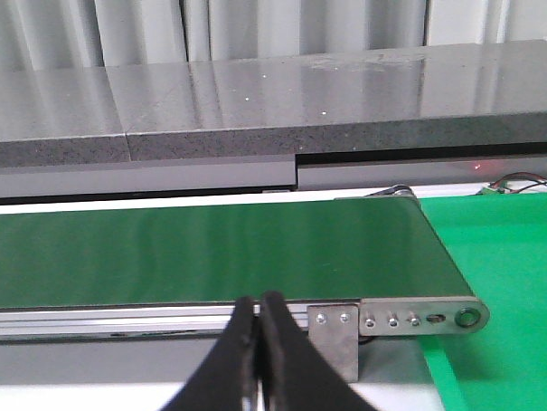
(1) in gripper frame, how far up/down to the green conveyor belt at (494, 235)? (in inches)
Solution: Down: 5 inches
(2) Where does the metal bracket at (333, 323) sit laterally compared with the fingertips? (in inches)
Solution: Right: 2 inches
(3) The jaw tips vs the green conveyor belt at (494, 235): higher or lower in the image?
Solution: Lower
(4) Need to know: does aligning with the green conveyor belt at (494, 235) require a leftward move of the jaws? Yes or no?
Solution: No
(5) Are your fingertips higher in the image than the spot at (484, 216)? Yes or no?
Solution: No
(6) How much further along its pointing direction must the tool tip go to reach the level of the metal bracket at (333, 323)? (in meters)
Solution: 0.15 meters
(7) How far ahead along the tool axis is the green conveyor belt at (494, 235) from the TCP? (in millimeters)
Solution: 332 millimeters
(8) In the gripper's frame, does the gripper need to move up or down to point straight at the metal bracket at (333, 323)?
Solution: Down
